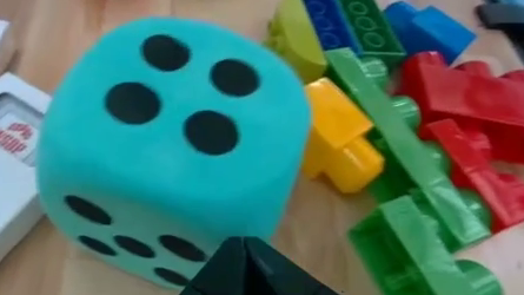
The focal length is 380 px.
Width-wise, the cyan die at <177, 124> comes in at 7.8 cm.
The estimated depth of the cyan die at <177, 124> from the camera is 11.5 cm.
